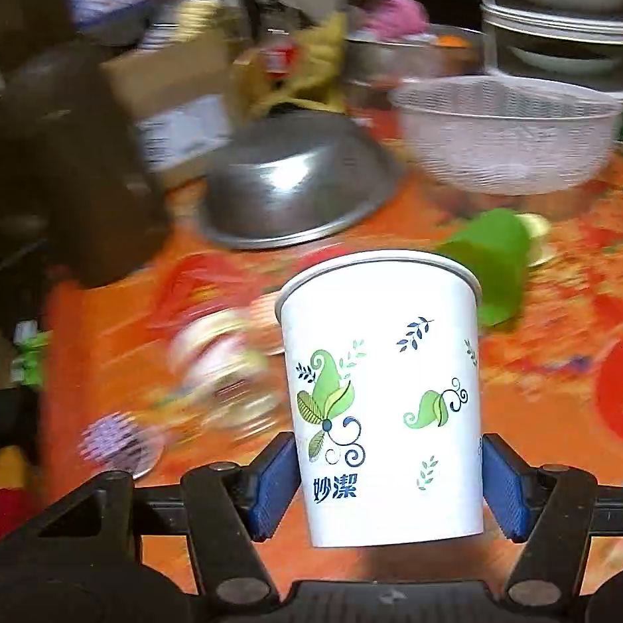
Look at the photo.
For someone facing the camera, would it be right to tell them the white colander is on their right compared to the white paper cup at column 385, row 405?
No
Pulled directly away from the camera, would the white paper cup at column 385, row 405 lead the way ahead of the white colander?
No
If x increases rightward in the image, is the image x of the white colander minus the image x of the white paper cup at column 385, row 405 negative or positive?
Positive
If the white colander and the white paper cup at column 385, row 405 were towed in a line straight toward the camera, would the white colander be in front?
No
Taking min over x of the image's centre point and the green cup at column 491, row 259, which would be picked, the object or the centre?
The centre
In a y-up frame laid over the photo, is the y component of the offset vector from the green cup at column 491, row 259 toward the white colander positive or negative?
Positive
